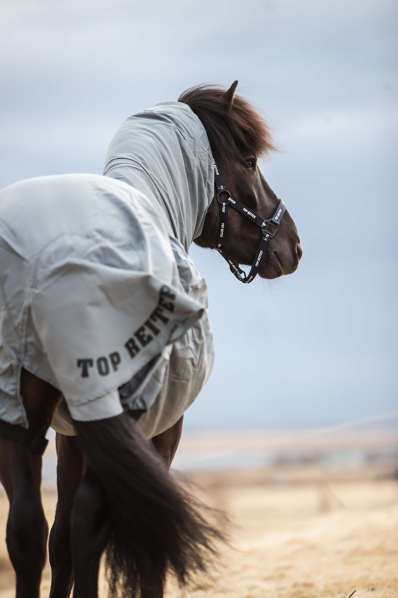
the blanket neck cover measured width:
0.41 meters
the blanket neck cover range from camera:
2.21 meters
